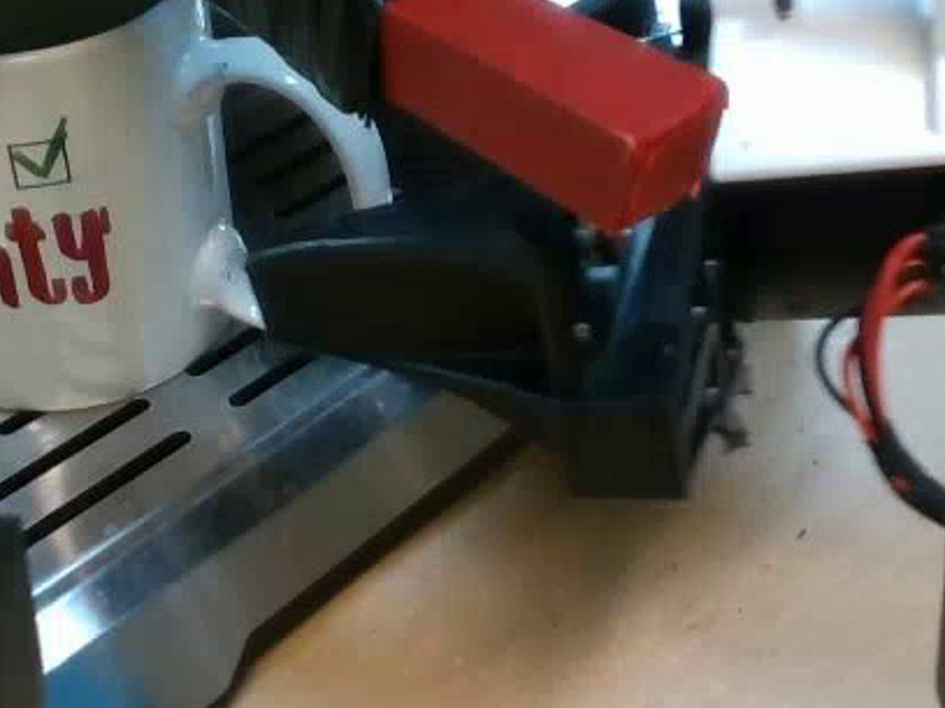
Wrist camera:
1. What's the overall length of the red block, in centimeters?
~4.9 cm
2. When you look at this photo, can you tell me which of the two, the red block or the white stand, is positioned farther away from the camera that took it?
The white stand
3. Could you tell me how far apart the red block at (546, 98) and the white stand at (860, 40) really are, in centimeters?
~8.1 cm
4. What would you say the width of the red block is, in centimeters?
~2.4 cm
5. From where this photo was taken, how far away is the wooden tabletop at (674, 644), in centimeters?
~34.5 cm
